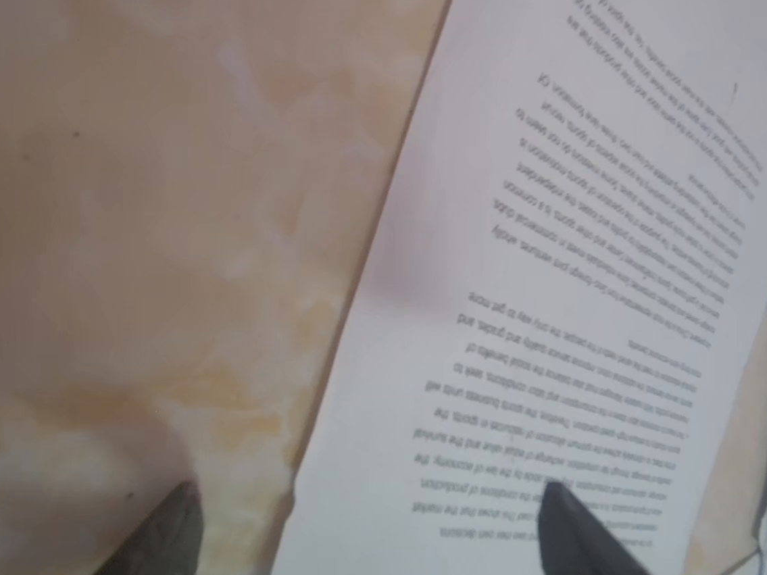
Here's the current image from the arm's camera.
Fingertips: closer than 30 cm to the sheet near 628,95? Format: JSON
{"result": true}
